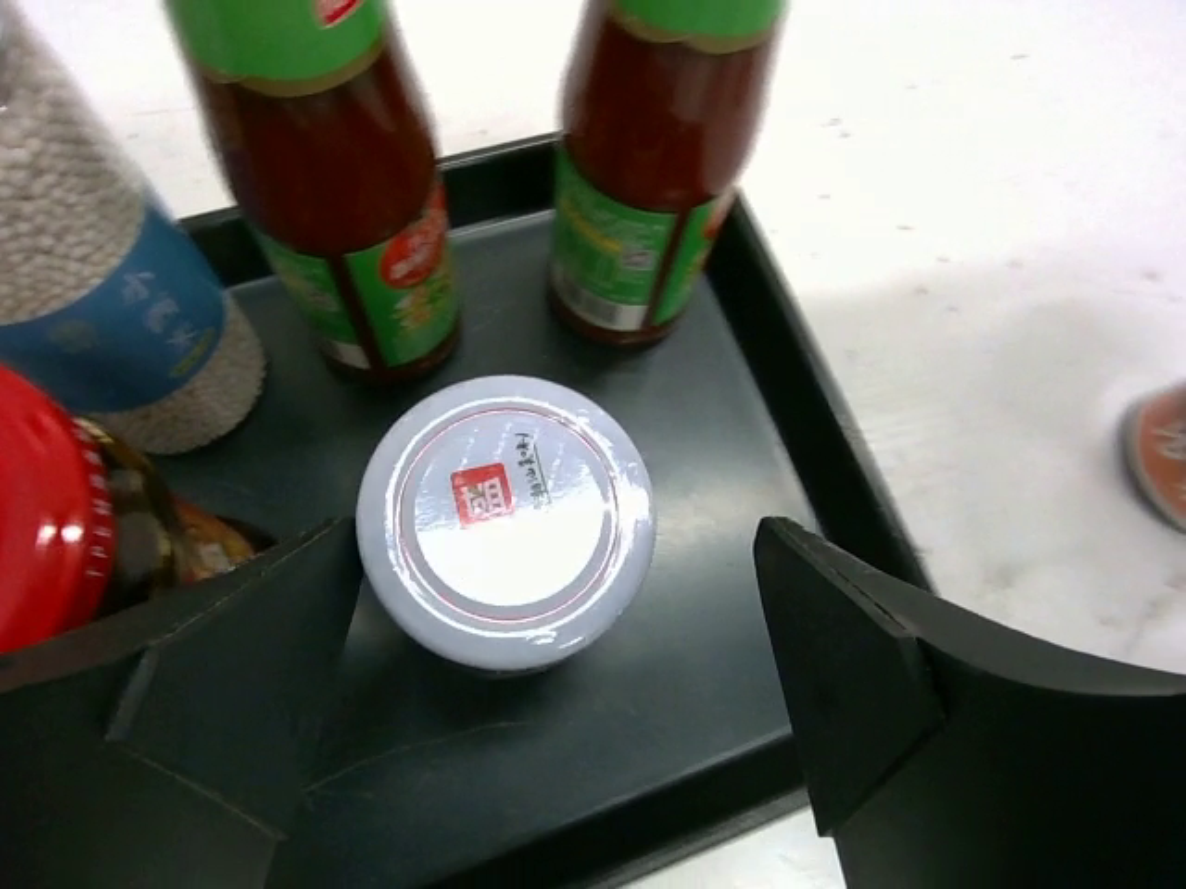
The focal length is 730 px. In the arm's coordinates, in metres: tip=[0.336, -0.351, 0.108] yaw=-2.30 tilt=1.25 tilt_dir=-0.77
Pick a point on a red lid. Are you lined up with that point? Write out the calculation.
Red lid: pixel (56, 504)
Spot straight below the gripper: (556, 535)
Gap right in the picture ≈ -0.075 m
Gap up in the picture ≈ -0.008 m (as if seen from straight overhead; perspective puts the point's pixel above the landing spot)
Picture right, in the arm's axes = (cos(yaw), sin(yaw)) = (cos(-2.30), sin(-2.30)) = (-0.666, -0.746)
Picture up, in the arm's axes = (-sin(yaw), cos(yaw)) = (0.746, -0.666)
Move = gap right · picture right + gap up · picture up = -0.075 · (-0.666, -0.746) + (-0.008) · (0.746, -0.666) = (0.044, 0.061) m
Goal = tip + move = (0.336, -0.351) + (0.044, 0.061) = (0.380, -0.290) m
Distance to move = √(0.044² + 0.061²) = 0.075 m
Lined up (within 0.02 m)? 0.075 ≥ 0.02, so no
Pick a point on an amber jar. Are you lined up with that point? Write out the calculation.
Amber jar: pixel (97, 538)
Spot straight below the gripper: (556, 535)
Gap right in the picture ≈ -0.070 m
Gap up in the picture ≈ -0.012 m
Picture right, in the arm's axes = (cos(yaw), sin(yaw)) = (cos(-2.30), sin(-2.30)) = (-0.666, -0.746)
Picture up, in the arm's axes = (-sin(yaw), cos(yaw)) = (0.746, -0.666)
Move = gap right · picture right + gap up · picture up = -0.070 · (-0.666, -0.746) + (-0.012) · (0.746, -0.666) = (0.038, 0.060) m
Goal = tip + move = (0.336, -0.351) + (0.038, 0.060) = (0.374, -0.291) m
Distance to move = √(0.038² + 0.060²) = 0.071 m
Lined up (within 0.02 m)? 0.071 ≥ 0.02, so no
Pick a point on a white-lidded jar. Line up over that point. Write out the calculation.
White-lidded jar: pixel (508, 504)
Spot straight below the gripper: (556, 535)
Gap right in the picture ≈ -0.010 m
Gap up in the picture ≈ 0.003 m
Picture right, in the arm's axes = (cos(yaw), sin(yaw)) = (cos(-2.30), sin(-2.30)) = (-0.666, -0.746)
Picture up, in the arm's axes = (-sin(yaw), cos(yaw)) = (0.746, -0.666)
Move = gap right · picture right + gap up · picture up = -0.010 · (-0.666, -0.746) + 0.003 · (0.746, -0.666) = (0.009, 0.005) m
Goal = tip + move = (0.336, -0.351) + (0.009, 0.005) = (0.345, -0.346) m
Distance to move = √(0.009² + 0.005²) = 0.010 m
Lined up before moving (within 0.02 m)? 0.010 < 0.02, so yes
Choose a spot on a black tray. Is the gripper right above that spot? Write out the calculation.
Black tray: pixel (595, 769)
Spot straight below the gripper: (556, 535)
Gap right in the picture ≈ 0.021 m
Gap up in the picture ≈ -0.049 m
Picture right, in the arm's axes = (cos(yaw), sin(yaw)) = (cos(-2.30), sin(-2.30)) = (-0.666, -0.746)
Picture up, in the arm's axes = (-sin(yaw), cos(yaw)) = (0.746, -0.666)
Move = gap right · picture right + gap up · picture up = 0.021 · (-0.666, -0.746) + (-0.049) · (0.746, -0.666) = (-0.051, 0.017) m
Goal = tip + move = (0.336, -0.351) + (-0.051, 0.017) = (0.285, -0.334) m
Distance to move = √((-0.051)² + 0.017²) = 0.054 m
Lined up (within 0.02 m)? 0.054 ≥ 0.02, so no
